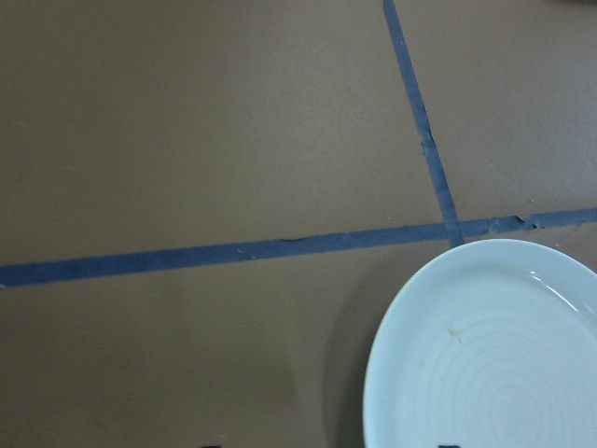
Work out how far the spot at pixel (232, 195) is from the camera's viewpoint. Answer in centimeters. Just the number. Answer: 23
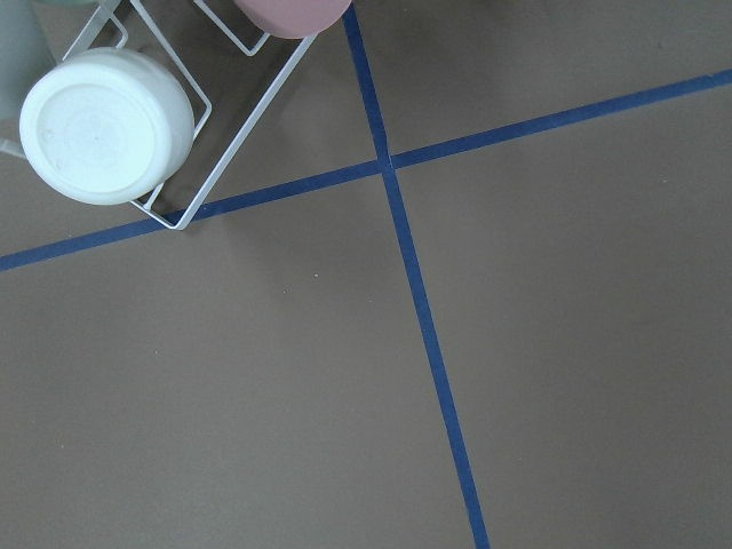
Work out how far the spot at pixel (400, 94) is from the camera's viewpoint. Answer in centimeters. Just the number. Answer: 37
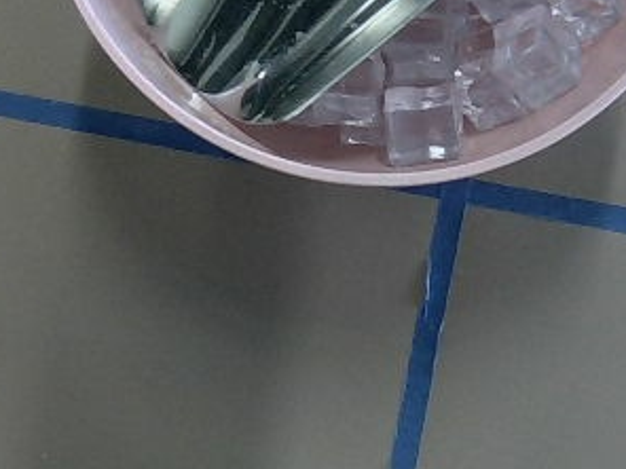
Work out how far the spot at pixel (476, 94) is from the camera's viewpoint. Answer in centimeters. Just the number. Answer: 33
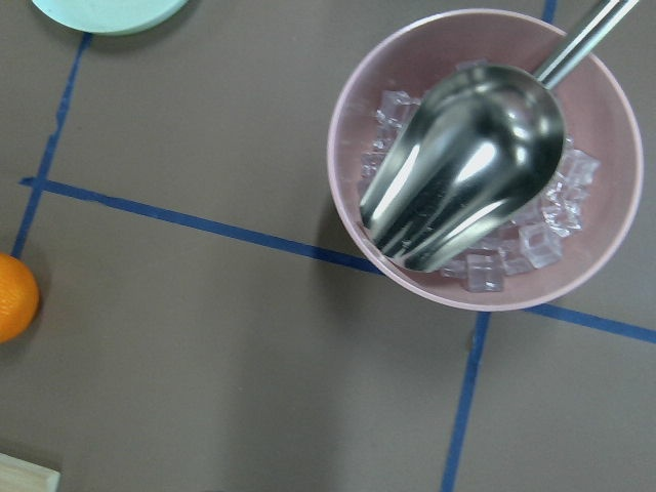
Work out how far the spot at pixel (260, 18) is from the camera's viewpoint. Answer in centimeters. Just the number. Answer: 43
